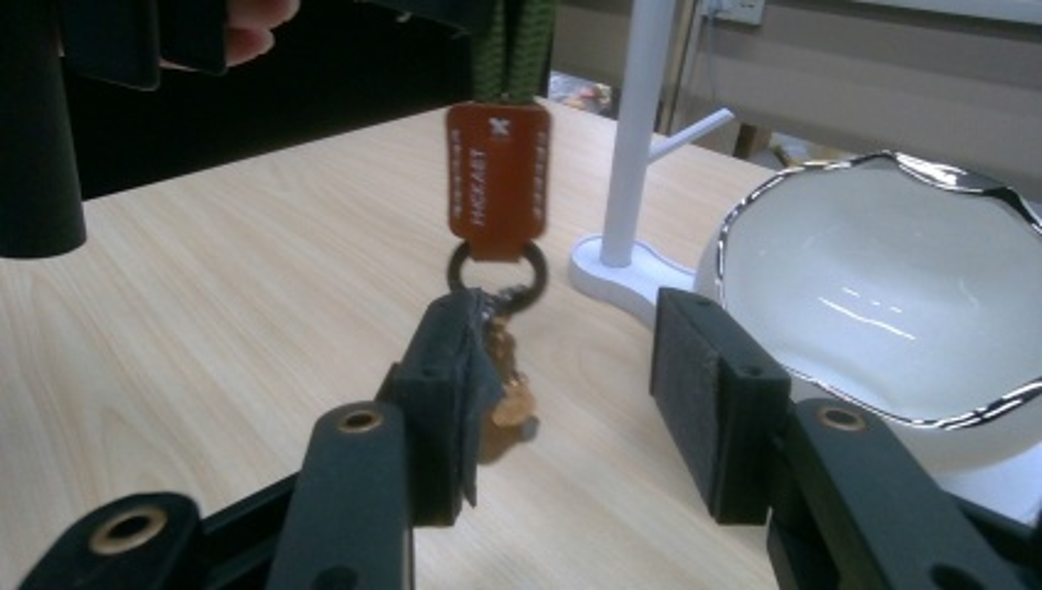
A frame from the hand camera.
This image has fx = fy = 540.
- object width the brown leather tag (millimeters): 24
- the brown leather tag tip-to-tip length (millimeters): 37
